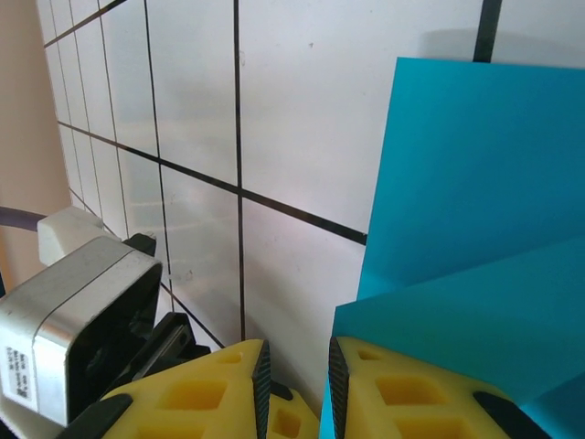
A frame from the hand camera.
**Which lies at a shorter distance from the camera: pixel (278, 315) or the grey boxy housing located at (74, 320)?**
grey boxy housing located at (74, 320)

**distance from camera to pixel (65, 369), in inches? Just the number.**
3.7

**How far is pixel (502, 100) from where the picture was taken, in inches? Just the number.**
2.8

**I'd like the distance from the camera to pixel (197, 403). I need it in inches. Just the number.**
2.8

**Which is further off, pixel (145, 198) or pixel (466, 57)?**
pixel (145, 198)

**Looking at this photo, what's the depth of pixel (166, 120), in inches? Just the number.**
8.5

